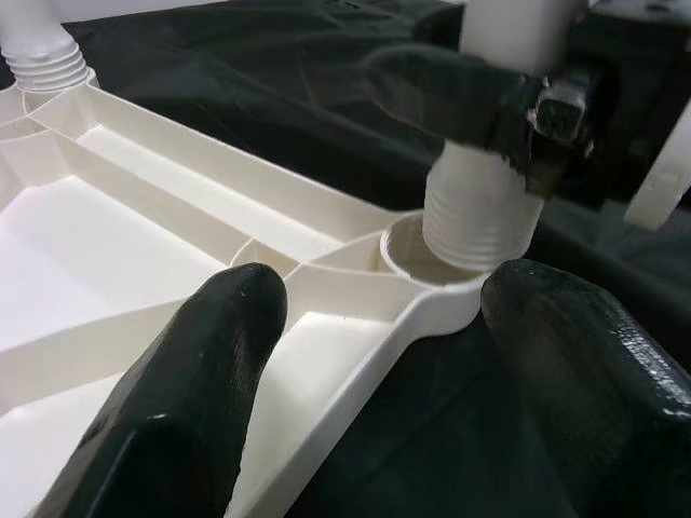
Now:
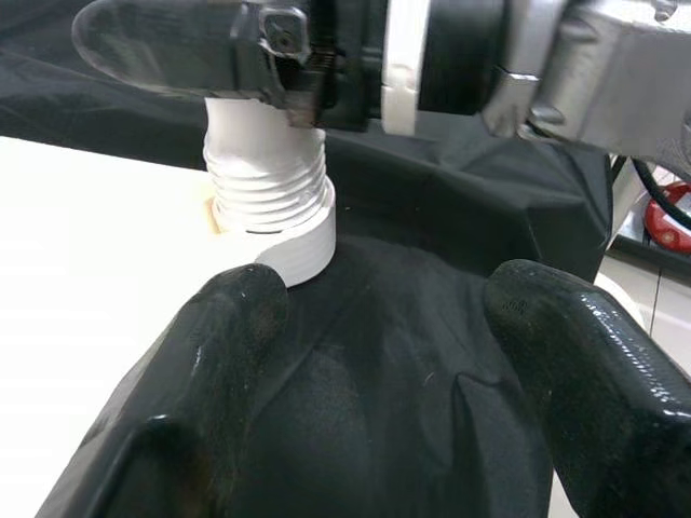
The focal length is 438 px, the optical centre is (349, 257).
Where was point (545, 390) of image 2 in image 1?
on the gripper
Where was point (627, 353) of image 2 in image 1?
on the gripper
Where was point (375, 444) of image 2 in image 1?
out of view
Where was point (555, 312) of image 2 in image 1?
on the gripper
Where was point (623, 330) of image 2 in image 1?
on the gripper
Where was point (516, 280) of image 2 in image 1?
on the gripper
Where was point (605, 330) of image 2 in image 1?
on the gripper
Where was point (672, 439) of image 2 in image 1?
on the gripper
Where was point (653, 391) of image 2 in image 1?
on the gripper
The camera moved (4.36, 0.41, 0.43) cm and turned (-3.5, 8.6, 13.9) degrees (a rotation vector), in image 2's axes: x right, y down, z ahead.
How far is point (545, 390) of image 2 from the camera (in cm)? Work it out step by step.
Match in image 1: it moves with the camera, so can't triangulate
Estimated depth ≈ 7.5 cm
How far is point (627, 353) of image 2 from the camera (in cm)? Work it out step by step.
Match in image 1: it moves with the camera, so can't triangulate
Estimated depth ≈ 6.1 cm
